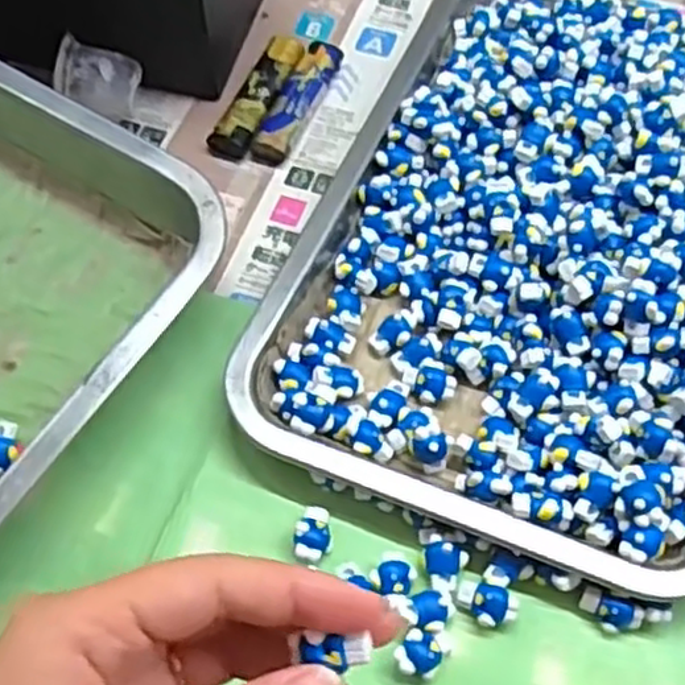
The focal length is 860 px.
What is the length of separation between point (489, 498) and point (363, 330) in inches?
3.84

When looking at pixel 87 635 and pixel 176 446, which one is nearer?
pixel 87 635

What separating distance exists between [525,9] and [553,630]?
0.317 m

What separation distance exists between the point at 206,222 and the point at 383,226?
0.270 feet

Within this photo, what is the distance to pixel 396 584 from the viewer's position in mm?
312

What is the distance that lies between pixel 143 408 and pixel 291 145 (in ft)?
0.517

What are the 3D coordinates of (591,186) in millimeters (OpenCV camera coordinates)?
(112, -70, 390)

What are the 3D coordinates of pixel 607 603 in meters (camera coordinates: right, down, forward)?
(0.097, 0.096, 0.307)

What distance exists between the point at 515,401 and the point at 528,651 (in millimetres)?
96

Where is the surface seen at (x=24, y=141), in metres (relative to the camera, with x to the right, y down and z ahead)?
(-0.150, -0.094, 0.414)

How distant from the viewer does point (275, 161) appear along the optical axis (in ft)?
1.428

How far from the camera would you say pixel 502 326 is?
0.371 meters

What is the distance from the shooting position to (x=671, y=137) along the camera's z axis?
39.1 centimetres

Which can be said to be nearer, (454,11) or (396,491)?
(396,491)

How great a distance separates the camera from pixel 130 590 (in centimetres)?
19.9

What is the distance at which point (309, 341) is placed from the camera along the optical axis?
0.369 meters

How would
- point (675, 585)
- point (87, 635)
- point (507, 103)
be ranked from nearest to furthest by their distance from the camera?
point (87, 635) < point (675, 585) < point (507, 103)

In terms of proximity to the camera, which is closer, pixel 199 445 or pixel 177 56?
pixel 199 445

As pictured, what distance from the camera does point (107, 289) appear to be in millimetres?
397

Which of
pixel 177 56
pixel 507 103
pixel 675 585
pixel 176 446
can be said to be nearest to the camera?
pixel 675 585

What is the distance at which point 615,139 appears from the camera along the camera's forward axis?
39.7 cm

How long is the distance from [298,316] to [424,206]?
0.248 feet

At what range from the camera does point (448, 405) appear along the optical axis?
362 mm
